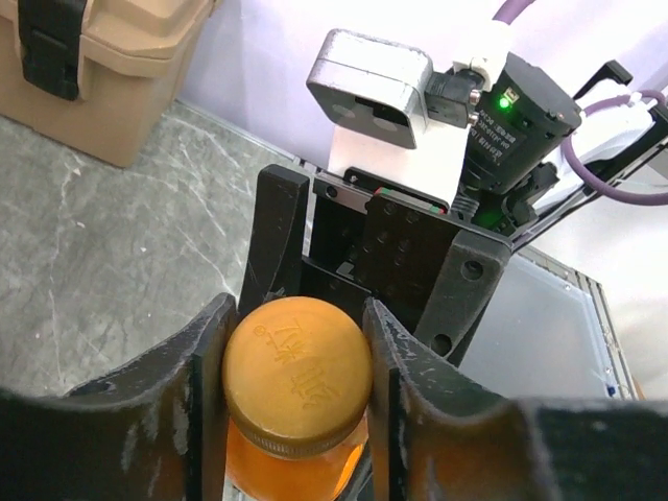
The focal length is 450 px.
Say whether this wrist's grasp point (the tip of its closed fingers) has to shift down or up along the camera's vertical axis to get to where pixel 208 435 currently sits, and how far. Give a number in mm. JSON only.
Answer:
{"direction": "down", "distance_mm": 23}

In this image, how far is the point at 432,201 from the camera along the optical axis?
0.191 metres

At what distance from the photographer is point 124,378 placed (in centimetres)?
8.0

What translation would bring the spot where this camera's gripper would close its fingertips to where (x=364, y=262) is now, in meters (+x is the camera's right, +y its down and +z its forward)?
(0.023, -0.013, 0.058)

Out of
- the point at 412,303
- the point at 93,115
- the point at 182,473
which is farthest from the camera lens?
the point at 93,115

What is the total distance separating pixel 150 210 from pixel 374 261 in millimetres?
391

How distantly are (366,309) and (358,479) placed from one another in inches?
3.23

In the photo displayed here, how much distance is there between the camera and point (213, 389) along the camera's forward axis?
4.07 inches

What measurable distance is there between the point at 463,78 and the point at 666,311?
1268 mm

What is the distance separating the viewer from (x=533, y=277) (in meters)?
0.826

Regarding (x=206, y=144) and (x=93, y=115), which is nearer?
(x=93, y=115)

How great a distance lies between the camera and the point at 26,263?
416 mm

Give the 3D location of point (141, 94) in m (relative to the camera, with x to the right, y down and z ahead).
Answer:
(-0.188, -0.153, 0.435)

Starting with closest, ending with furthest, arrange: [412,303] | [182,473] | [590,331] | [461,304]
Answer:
[182,473], [461,304], [412,303], [590,331]

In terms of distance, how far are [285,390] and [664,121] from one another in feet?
1.557

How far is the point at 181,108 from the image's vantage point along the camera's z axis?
0.643m

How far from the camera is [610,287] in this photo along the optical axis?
1.068 m

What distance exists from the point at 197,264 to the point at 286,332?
1.359ft

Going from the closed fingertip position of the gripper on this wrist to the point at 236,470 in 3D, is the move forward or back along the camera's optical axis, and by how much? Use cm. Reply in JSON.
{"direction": "back", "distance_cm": 2.2}

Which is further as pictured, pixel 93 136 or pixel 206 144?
pixel 206 144

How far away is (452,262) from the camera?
0.567 ft

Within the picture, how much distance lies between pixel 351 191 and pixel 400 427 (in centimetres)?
13.2

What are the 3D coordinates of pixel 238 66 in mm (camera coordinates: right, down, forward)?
(-139, -267, 651)

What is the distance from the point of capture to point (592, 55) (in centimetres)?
59.1

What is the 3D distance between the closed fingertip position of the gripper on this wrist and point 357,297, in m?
0.072

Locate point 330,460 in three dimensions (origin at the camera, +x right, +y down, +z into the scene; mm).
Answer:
(-1, 58, 123)

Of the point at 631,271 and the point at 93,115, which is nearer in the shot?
the point at 93,115
